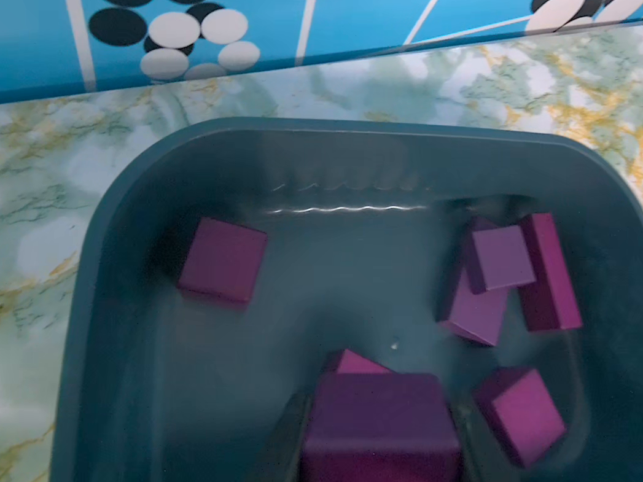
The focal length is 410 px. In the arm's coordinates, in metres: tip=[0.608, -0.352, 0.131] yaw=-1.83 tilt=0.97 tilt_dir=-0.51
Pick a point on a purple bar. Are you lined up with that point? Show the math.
Purple bar: at (379, 473)
Spot straight below the gripper: (373, 412)
Offset right in the image ~ -0.006 m
Offset up in the image ~ -0.009 m
Image right, in the arm's axes = (cos(yaw), sin(yaw)) = (cos(-1.83), sin(-1.83)) = (-0.256, -0.967)
Image up, in the arm's axes = (-sin(yaw), cos(yaw)) = (0.967, -0.256)
Move = offset right * image right + offset up * image up = -0.006 * (-0.256, -0.967) + (-0.009) * (0.967, -0.256) = (-0.007, 0.008) m
New position = tip + move = (0.608, -0.352) + (-0.007, 0.008) = (0.601, -0.344) m
Length of the move = sqrt((-0.007)**2 + 0.008**2) = 0.011 m
Lined up (within 0.02 m)? 0.011 < 0.02, so yes
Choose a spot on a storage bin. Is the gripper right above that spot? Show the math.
Storage bin: at (120, 280)
Spot straight below the gripper: (373, 412)
Offset right in the image ~ -0.071 m
Offset up in the image ~ 0.037 m
Image right, in the arm's axes = (cos(yaw), sin(yaw)) = (cos(-1.83), sin(-1.83)) = (-0.256, -0.967)
Image up, in the arm's axes = (-sin(yaw), cos(yaw)) = (0.967, -0.256)
Move = offset right * image right + offset up * image up = -0.071 * (-0.256, -0.967) + 0.037 * (0.967, -0.256) = (0.054, 0.059) m
New position = tip + move = (0.608, -0.352) + (0.054, 0.059) = (0.662, -0.293) m
Length of the move = sqrt(0.054**2 + 0.059**2) = 0.080 m
Lined up (within 0.02 m)? 0.080 >= 0.02, so no
